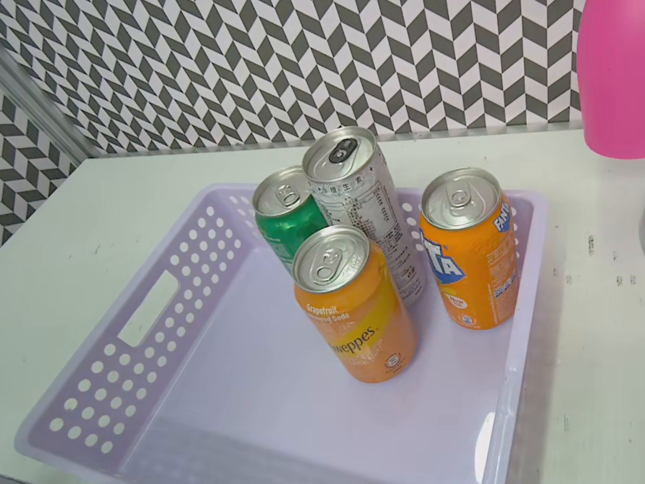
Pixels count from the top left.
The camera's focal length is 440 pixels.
**From where this photo was taken, how far away is point [431, 416], in centimeters?**
30.7

**Depth of point [216, 282] from the viewer, in centimeters?**
47.6

**Which one is more distant from the lens: point [499, 460] or point [222, 170]?**
point [222, 170]

**Could you estimate how far point [303, 341] is from the camera, in centimeters?**
39.7

